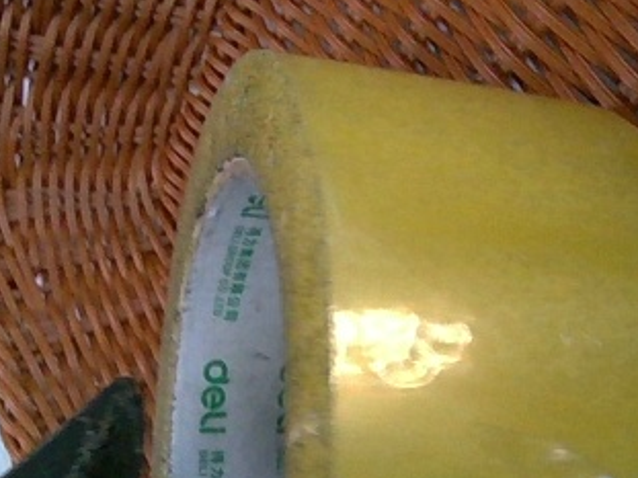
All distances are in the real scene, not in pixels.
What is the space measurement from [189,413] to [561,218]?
0.08 m

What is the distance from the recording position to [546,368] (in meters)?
0.07

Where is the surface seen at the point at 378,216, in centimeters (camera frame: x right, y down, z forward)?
(0.5, -0.2, 7.4)

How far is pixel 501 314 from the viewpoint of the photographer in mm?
72

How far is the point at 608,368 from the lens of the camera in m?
0.07

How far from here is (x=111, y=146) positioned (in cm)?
25.1

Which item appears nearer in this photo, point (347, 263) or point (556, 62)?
point (347, 263)

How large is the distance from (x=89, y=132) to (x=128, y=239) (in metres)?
0.03

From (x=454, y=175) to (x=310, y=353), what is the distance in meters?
0.02

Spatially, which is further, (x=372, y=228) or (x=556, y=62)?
(x=556, y=62)

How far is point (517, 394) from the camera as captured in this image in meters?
0.07

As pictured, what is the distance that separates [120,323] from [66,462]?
0.509 ft

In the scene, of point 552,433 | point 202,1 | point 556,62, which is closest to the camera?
point 552,433

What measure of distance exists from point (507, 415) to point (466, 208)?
0.064 ft

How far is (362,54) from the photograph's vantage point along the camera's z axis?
0.626 feet

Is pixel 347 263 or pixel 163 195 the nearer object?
pixel 347 263

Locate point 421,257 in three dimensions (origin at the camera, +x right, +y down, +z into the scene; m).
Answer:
(0.009, 0.002, 0.073)

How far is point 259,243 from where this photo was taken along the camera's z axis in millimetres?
125

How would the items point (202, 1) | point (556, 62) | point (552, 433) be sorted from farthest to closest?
point (202, 1)
point (556, 62)
point (552, 433)

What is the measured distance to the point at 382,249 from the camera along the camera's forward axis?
0.237ft

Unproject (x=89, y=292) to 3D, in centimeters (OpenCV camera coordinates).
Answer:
(-6.6, 1.5, 24.0)

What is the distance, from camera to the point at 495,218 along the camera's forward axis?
77 mm

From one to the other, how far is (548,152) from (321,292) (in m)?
0.03
